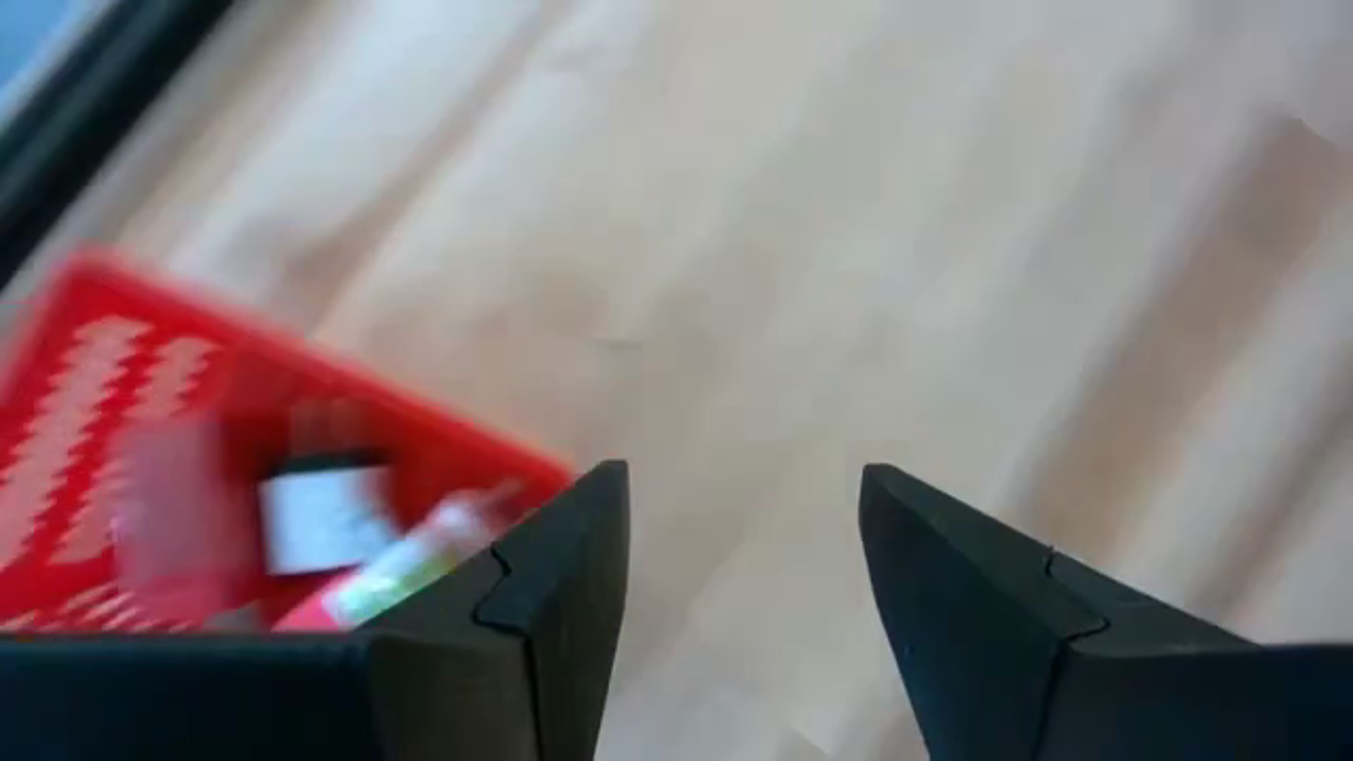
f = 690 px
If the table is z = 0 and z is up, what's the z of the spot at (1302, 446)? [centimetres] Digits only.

0.0

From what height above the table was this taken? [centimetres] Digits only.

23.2

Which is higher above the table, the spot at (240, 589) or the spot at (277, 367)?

spot at (240, 589)

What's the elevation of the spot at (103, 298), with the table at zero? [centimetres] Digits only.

5.1

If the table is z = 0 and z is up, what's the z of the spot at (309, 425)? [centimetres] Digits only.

1.8

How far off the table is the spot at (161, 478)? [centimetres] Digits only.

4.7

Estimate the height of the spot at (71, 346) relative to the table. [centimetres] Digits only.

4.9

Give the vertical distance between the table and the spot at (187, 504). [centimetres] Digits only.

4.7

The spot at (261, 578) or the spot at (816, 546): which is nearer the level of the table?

spot at (816, 546)

